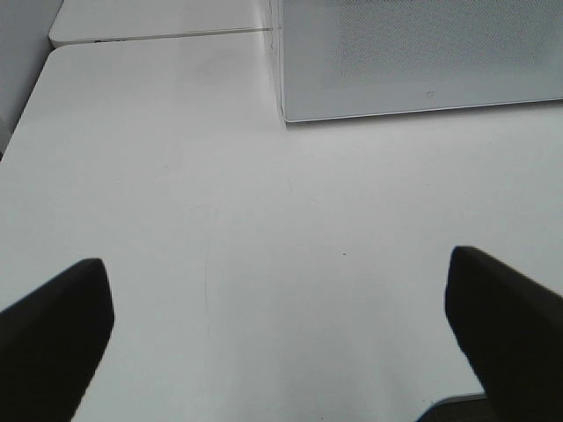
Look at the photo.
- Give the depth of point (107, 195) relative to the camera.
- Approximately 49.9 centimeters.
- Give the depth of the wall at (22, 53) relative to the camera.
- Approximately 64.9 centimeters.
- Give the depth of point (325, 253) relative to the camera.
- Approximately 43.4 centimeters.
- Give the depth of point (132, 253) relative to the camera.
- Approximately 44.4 centimeters.
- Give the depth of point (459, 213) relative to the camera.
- Approximately 46.0 centimeters.
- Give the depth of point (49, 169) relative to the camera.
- Approximately 53.2 centimeters.
